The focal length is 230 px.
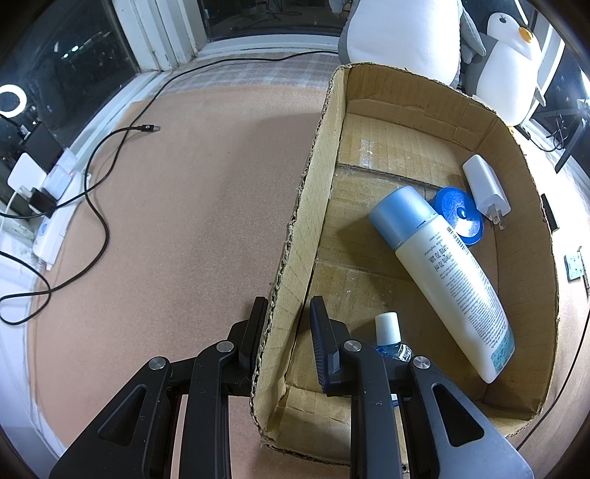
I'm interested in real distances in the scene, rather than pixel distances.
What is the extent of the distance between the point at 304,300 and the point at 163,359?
86 mm

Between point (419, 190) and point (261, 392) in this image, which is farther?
point (419, 190)

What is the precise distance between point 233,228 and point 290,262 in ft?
0.278

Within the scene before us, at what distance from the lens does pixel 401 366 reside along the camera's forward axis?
0.067 meters

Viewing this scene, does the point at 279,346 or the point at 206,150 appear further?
the point at 206,150

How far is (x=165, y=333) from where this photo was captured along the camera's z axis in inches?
5.19

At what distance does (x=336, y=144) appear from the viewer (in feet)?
0.526

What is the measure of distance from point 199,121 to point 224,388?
257mm

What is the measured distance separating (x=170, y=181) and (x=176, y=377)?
0.174m

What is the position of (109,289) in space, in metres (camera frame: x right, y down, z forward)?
(-0.155, 0.038, 0.146)

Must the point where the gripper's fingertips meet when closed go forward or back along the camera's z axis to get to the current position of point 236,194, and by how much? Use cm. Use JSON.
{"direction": "forward", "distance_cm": 4.0}

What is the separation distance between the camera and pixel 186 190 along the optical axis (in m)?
0.176

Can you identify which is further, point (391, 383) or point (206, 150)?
point (206, 150)

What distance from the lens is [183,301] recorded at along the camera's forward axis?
5.52 inches

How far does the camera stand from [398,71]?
0.142m

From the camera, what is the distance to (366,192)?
15.9 cm

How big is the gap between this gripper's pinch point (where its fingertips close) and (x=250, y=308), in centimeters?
2.6

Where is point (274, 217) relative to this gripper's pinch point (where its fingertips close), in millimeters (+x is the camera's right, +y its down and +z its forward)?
(-11, -54, 30)

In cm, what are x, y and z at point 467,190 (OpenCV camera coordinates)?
(15.8, -4.8, 15.2)

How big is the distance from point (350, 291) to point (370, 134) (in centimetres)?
14.3

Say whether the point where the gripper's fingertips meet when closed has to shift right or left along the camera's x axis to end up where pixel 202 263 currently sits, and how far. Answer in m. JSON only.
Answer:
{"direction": "left", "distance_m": 0.062}

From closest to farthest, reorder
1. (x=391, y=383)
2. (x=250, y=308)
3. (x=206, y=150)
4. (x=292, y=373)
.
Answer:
(x=391, y=383) → (x=292, y=373) → (x=250, y=308) → (x=206, y=150)

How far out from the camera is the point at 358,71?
0.507 ft

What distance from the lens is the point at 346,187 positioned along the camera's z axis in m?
0.162

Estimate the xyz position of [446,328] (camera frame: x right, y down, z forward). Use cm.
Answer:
(10.2, 5.5, 11.4)

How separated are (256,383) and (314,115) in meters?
0.228

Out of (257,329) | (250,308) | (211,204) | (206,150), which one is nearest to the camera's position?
(257,329)
